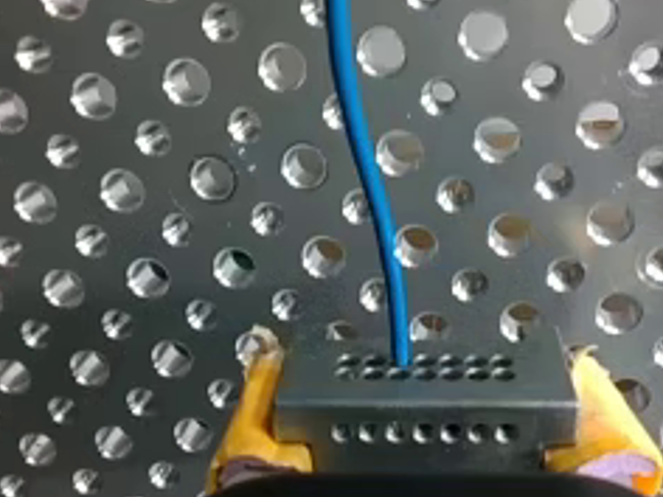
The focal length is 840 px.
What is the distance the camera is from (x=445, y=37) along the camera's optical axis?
0.530 feet

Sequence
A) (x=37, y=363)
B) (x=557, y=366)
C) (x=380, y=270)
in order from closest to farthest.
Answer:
(x=557, y=366) < (x=380, y=270) < (x=37, y=363)

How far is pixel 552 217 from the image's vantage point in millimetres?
169

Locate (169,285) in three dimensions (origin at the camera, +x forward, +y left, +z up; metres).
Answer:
(0.191, 0.035, -0.008)

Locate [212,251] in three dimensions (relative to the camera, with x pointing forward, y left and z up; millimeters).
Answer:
(186, 26, -1)

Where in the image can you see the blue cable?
[366, 164]

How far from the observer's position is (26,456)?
0.708ft

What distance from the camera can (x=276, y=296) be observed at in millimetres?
187

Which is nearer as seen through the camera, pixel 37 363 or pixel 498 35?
pixel 498 35

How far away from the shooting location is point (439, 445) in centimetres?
11.1

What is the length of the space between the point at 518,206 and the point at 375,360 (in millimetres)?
63

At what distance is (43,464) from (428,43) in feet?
0.454

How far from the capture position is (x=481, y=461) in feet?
0.367

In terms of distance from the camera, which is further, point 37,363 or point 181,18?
point 37,363

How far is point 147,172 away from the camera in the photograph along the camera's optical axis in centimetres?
18.3

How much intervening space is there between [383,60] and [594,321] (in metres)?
0.069

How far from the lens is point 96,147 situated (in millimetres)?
183

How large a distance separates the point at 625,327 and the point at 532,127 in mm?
48

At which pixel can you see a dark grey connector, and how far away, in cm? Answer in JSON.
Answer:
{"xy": [428, 405], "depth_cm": 11.0}
